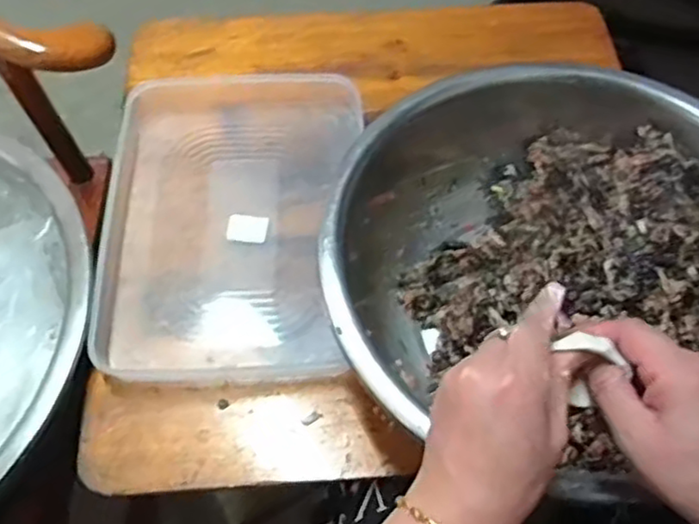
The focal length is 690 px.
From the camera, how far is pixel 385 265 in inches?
25.50

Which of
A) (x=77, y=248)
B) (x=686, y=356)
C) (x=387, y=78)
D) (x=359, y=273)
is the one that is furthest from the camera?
(x=387, y=78)

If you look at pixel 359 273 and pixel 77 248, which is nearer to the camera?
pixel 359 273

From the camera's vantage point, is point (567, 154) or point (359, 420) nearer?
point (359, 420)

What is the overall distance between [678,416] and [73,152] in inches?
28.92

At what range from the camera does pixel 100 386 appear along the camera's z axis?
24.46 inches

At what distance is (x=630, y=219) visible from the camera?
604 millimetres

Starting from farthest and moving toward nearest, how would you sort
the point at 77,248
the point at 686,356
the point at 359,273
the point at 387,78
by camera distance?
the point at 387,78, the point at 77,248, the point at 359,273, the point at 686,356

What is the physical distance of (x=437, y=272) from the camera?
64.6 centimetres

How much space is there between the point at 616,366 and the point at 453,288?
26.2cm

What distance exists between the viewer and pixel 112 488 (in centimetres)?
56.9

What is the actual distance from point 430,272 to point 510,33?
356 mm

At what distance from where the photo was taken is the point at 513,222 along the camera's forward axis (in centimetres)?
67.8

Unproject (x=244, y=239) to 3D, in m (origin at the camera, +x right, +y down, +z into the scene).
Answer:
(-0.104, -0.022, 0.691)

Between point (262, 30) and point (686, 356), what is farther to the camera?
point (262, 30)

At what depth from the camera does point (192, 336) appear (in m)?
0.641

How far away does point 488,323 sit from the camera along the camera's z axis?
589mm

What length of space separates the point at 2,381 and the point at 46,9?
4.176 feet

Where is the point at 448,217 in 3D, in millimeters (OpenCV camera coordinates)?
(100, -45, 702)

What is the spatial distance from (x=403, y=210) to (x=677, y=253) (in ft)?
0.793

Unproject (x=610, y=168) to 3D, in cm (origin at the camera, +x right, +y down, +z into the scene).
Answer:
(24.3, -8.7, 64.4)

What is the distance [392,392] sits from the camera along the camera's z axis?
1.575ft

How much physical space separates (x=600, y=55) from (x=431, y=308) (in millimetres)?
397
